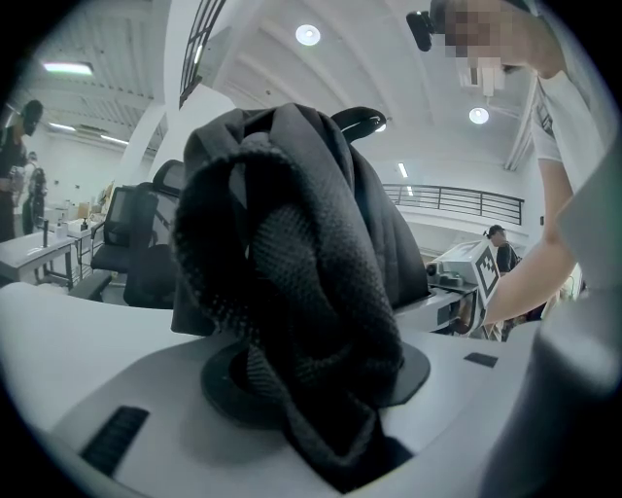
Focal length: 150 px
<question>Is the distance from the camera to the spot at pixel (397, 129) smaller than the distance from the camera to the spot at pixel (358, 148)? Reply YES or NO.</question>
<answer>YES</answer>
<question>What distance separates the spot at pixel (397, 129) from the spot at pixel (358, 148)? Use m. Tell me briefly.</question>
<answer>That's roughly 1.93 metres.</answer>
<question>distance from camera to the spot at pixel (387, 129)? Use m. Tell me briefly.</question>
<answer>Roughly 4.18 metres from the viewpoint.</answer>
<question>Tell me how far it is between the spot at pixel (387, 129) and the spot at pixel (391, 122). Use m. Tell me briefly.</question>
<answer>~0.37 metres</answer>
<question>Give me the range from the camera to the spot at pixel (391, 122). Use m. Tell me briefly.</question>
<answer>I'd estimate 3.81 metres.</answer>
